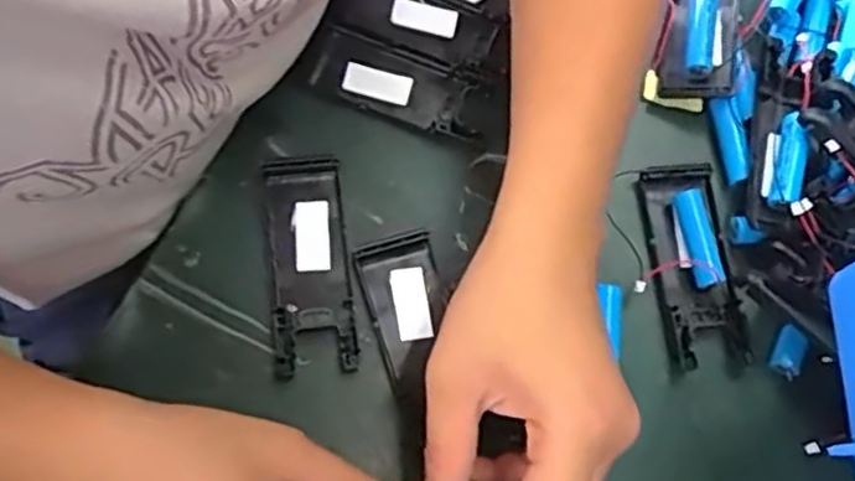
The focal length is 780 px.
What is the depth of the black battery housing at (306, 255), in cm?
36.9
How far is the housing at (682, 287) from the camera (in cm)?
39.0
